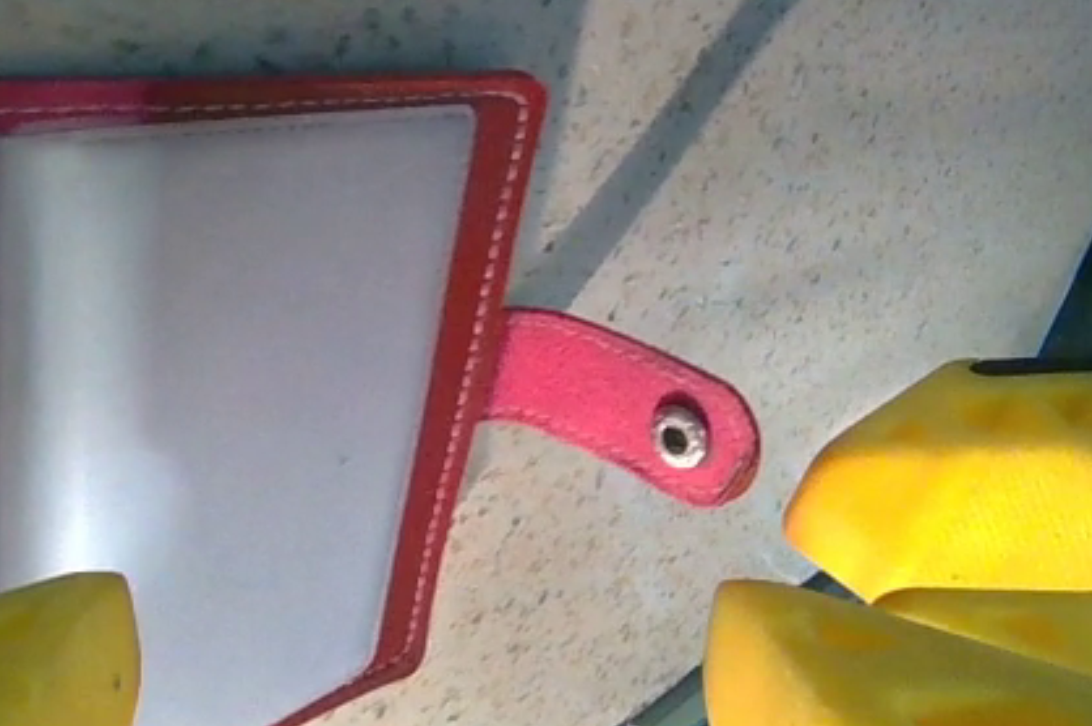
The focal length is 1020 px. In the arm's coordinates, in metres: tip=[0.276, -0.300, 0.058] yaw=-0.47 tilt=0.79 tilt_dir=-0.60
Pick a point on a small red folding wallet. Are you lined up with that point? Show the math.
Small red folding wallet: pixel (233, 335)
Where the gripper would land if lowered straight down: (178, 423)
Offset right in the picture: about 0.009 m
Offset up in the picture: about 0.009 m
Picture right, in the arm's axes = (cos(yaw), sin(yaw)) = (cos(-0.47), sin(-0.47)) = (0.892, -0.453)
Picture up, in the arm's axes = (-sin(yaw), cos(yaw)) = (0.453, 0.892)
Move = offset right * picture right + offset up * picture up = 0.009 * (0.892, -0.453) + 0.009 * (0.453, 0.892) = (0.012, 0.004) m
Target = tip + move = (0.276, -0.300) + (0.012, 0.004) = (0.288, -0.296) m
Length of the move = sqrt(0.012^2 + 0.004^2) = 0.013 m
Lined up (within 0.02 m)? 0.013 < 0.02, so yes
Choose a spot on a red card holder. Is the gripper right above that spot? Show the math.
Red card holder: pixel (557, 374)
Where the gripper would land if lowered straight down: (178, 423)
Offset right in the picture: about 0.066 m
Offset up in the picture: about -0.027 m (measured parallel to the ground, though from here the point appears above the landing spot)
Picture right, in the arm's axes = (cos(yaw), sin(yaw)) = (cos(-0.47), sin(-0.47)) = (0.892, -0.453)
Picture up, in the arm's axes = (-sin(yaw), cos(yaw)) = (0.453, 0.892)
Move = offset right * picture right + offset up * picture up = 0.066 * (0.892, -0.453) + (-0.027) * (0.453, 0.892) = (0.047, -0.054) m
Target = tip + move = (0.276, -0.300) + (0.047, -0.054) = (0.323, -0.354) m
Length of the move = sqrt(0.047^2 + (-0.054)^2) = 0.072 m
Lined up (within 0.02 m)? 0.072 >= 0.02, so no
